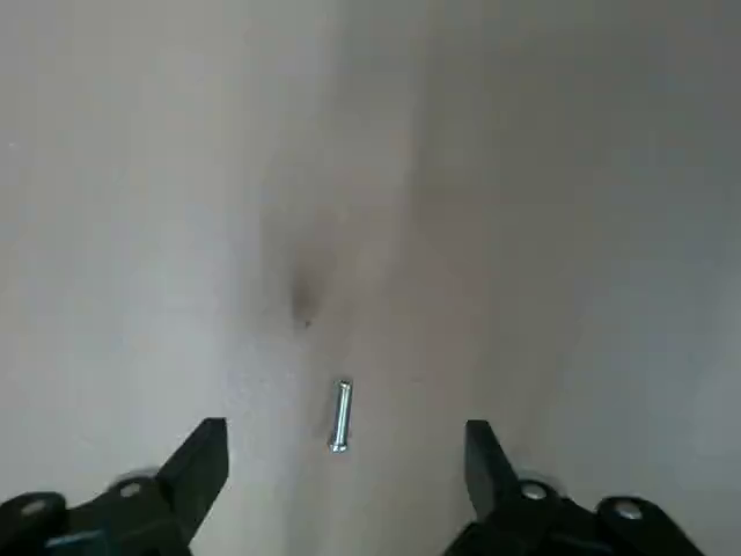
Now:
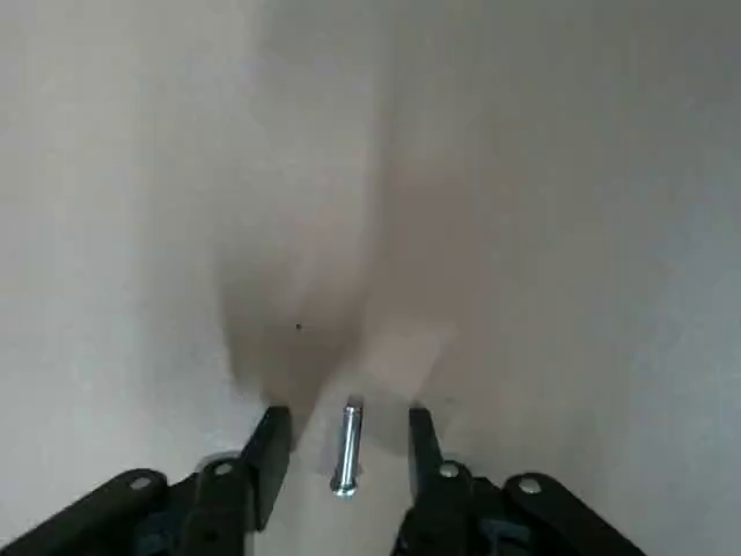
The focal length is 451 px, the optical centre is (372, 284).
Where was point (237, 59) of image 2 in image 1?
[270, 135]
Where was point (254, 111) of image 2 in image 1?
[279, 170]
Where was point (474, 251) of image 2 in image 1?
[433, 270]
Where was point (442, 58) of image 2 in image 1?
[410, 137]
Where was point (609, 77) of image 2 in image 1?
[523, 152]
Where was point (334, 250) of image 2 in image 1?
[333, 267]
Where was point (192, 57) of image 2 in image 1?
[238, 133]
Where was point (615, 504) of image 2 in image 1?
[542, 461]
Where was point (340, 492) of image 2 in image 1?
[335, 448]
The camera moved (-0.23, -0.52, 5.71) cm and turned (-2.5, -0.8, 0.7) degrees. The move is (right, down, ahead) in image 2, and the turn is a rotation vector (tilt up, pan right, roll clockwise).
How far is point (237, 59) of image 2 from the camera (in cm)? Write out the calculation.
Match in image 1: (270, 135)
Lens distortion: small
Without the rotation = (270, 135) rotated by (2.5, 0.8, -0.7) degrees = (273, 115)
Disparity in y = 115 − 59 = 56 px
Pixels from centre = 115 − 284 = -169 px
Depth = (focal length × move down − pixels from centre × move ahead) ÷ disparity = (451 × (-0.52) − (-169) × 5.71) ÷ 56 = (-234.52 − (-964.99)) ÷ 56 = 730.47 ÷ 56 = 13.0 cm
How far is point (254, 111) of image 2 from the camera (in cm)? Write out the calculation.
Match in image 1: (279, 170)
Lens distortion: small
Without the rotation = (279, 170) rotated by (2.5, 0.8, -0.7) degrees = (283, 150)
Disparity in y = 150 − 111 = 39 px
Pixels from centre = 150 − 284 = -134 px
Depth = (focal length × move down − pixels from centre × move ahead) ÷ disparity = (451 × (-0.52) − (-134) × 5.71) ÷ 39 = (-234.52 − (-765.14)) ÷ 39 = 530.62 ÷ 39 = 13.6 cm
